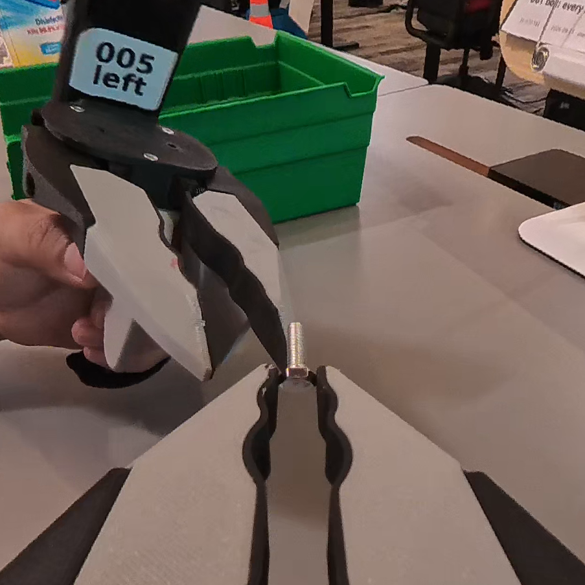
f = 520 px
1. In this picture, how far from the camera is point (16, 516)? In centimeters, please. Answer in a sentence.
Measured from the camera, point (16, 516) is 24cm away.
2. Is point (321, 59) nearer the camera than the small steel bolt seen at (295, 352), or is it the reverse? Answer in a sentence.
Between point (321, 59) and the small steel bolt seen at (295, 352), the one closer to the camera is the small steel bolt seen at (295, 352).
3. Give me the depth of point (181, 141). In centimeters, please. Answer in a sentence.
From the viewpoint of this photo, point (181, 141) is 27cm away.
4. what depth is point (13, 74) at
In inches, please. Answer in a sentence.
Point (13, 74) is at a depth of 21in.
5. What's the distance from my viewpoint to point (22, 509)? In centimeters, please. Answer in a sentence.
Point (22, 509) has a depth from the camera of 24cm.
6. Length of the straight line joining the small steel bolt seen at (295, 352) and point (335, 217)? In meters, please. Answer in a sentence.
Measured point to point, the small steel bolt seen at (295, 352) and point (335, 217) are 0.35m apart.
